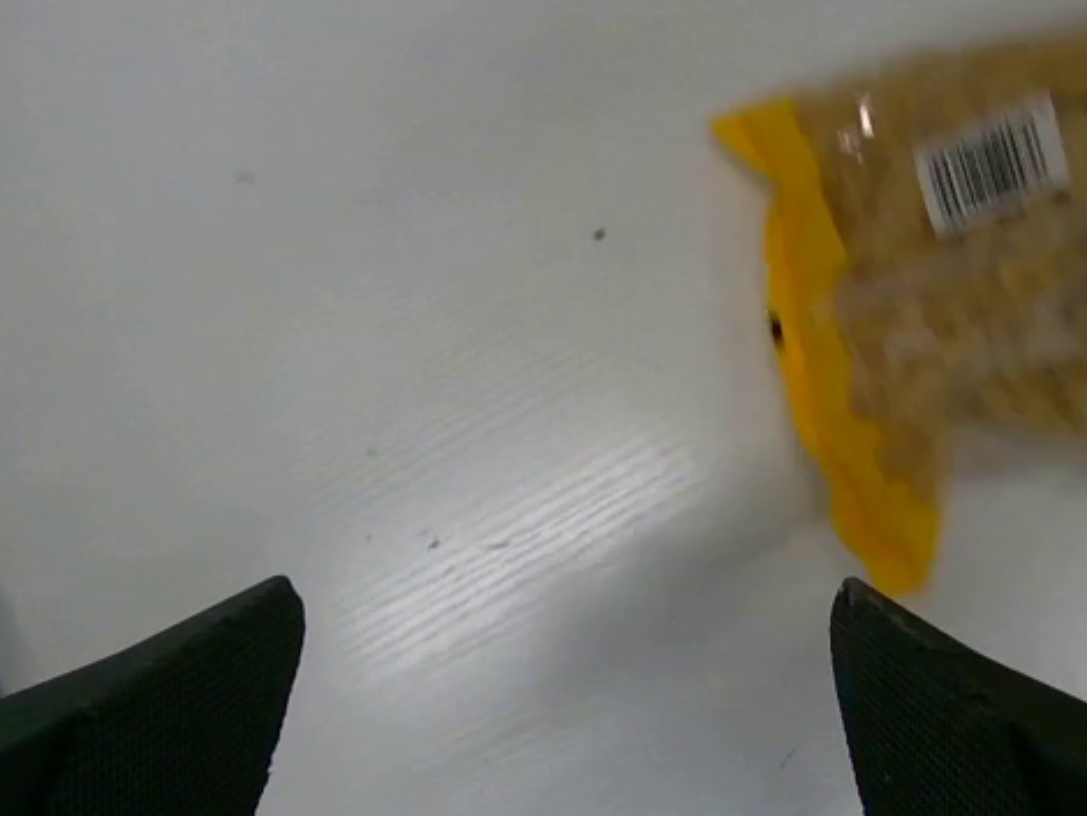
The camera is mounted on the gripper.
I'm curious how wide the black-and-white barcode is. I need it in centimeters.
~2.6 centimeters
